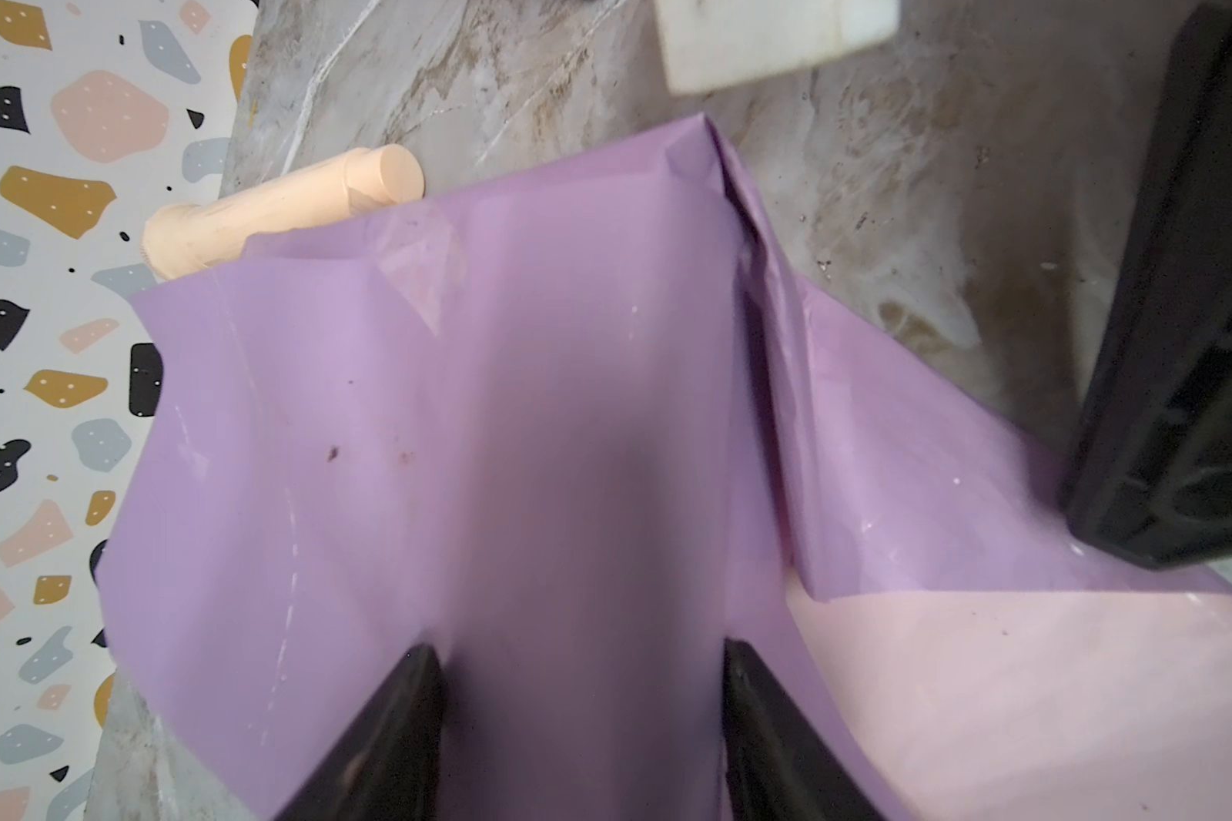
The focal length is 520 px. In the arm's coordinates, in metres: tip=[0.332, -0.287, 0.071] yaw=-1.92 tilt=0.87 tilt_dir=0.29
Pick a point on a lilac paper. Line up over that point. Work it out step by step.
Lilac paper: pixel (515, 399)
Going straight down, the gripper lands at: (580, 685)
Offset right in the picture ≈ -0.001 m
Offset up in the picture ≈ 0.047 m
Picture right, in the arm's axes = (cos(yaw), sin(yaw)) = (cos(-1.92), sin(-1.92)) = (-0.342, -0.940)
Picture up, in the arm's axes = (-sin(yaw), cos(yaw)) = (0.940, -0.342)
Move = offset right * picture right + offset up * picture up = -0.001 * (-0.342, -0.940) + 0.047 * (0.940, -0.342) = (0.045, -0.015) m
New position = tip + move = (0.332, -0.287) + (0.045, -0.015) = (0.377, -0.302) m
Distance to move = sqrt(0.045^2 + (-0.015)^2) = 0.047 m
Already lined up (within 0.02 m)? 0.047 >= 0.02, so no
